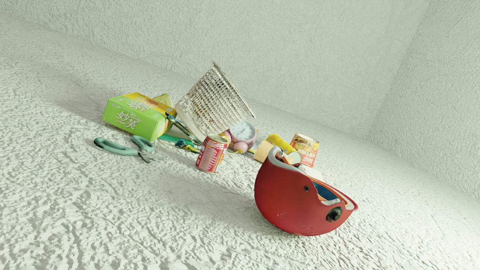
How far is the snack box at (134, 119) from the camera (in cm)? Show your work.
Opposite edges: (102, 116), (175, 116)
Real size across the line of sight ≈ 22.5 cm
Size in the image = 175 − 102 = 73 px
Focal length ≈ 340 px
Distance from the camera = focal length × real size / size in the image = 340 × 22.5 / 73 = 104.8 cm
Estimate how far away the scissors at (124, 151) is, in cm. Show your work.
Opposite edges: (94, 139), (164, 159)
Real size across the line of sight ≈ 18.2 cm
Size in the image = √((164 − 94)² + (159 − 139)²) = 73 px
Distance from the camera = focal length × real size / size in the image = 340 × 18.2 / 73 = 84.8 cm
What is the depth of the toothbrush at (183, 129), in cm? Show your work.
Opposite edges: (165, 113), (200, 145)
Real size across the line of sight ≈ 14.7 cm
Size in the image = √((200 − 165)² + (145 − 113)²) = 47 px
Distance from the camera = focal length × real size / size in the image = 340 × 14.7 / 47 = 106.3 cm
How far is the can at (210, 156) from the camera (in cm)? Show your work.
Opposite edges: (218, 135), (205, 172)
Real size across the line of sight ≈ 10.6 cm
Size in the image = √((218 − 205)² + (172 − 135)²) = 39 px
Distance from the camera = focal length × real size / size in the image = 340 × 10.6 / 39 = 92.4 cm
